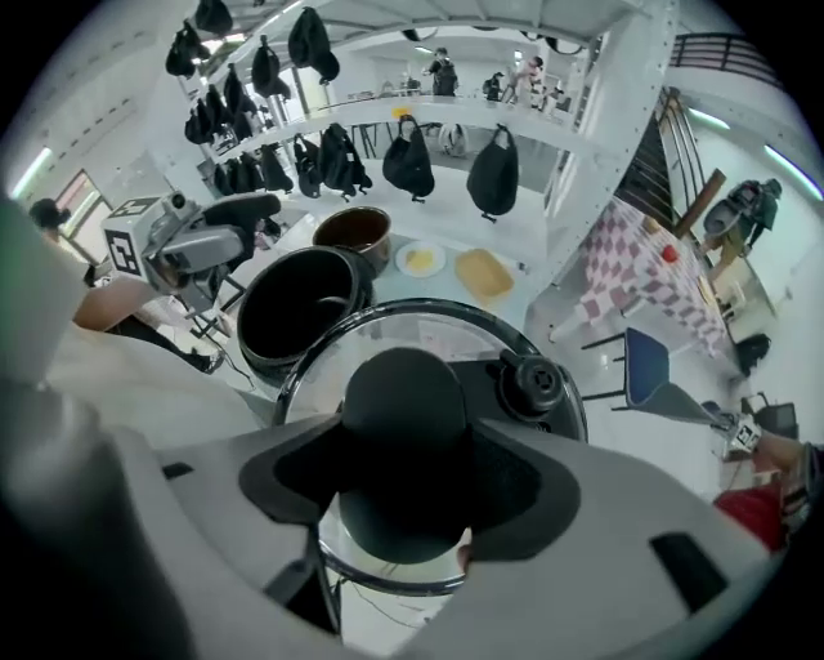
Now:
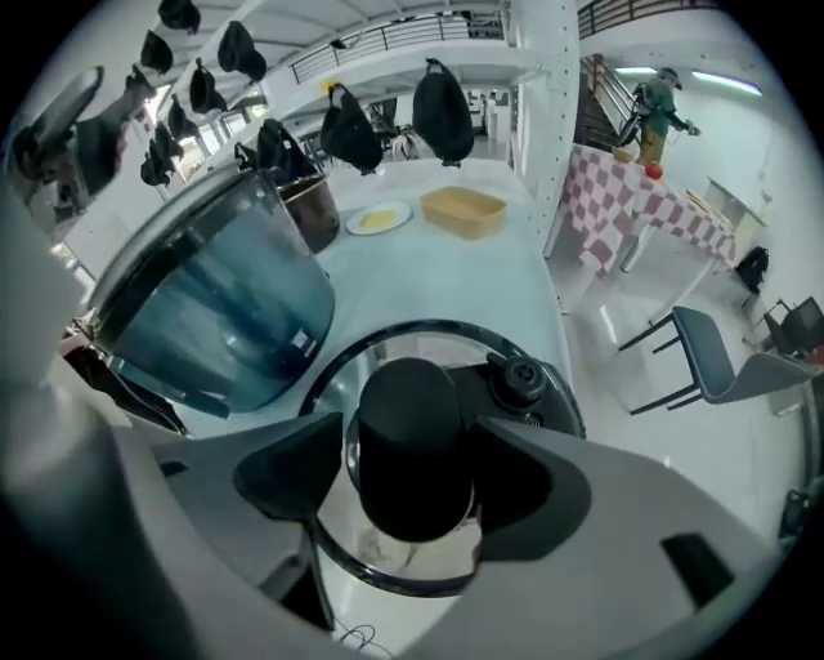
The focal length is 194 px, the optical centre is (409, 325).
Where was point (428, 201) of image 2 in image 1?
[460, 262]
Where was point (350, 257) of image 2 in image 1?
[392, 292]
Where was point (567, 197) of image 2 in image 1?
[589, 244]
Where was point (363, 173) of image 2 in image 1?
[414, 199]
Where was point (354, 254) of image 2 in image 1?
[396, 291]
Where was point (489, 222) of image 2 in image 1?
[496, 297]
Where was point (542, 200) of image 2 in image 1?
[554, 262]
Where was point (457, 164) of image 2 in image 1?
[494, 219]
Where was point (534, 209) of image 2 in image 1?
[545, 266]
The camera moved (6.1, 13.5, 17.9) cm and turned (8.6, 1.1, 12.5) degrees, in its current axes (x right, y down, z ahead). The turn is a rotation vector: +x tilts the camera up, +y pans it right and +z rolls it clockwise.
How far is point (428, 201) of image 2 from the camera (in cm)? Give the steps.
Same point in image 1: (460, 262)
Lens distortion: too large to triangulate
Depth ≈ 38.2 cm
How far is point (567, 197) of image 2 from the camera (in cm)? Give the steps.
Same point in image 1: (589, 244)
Lens distortion: too large to triangulate
Depth ≈ 73.6 cm
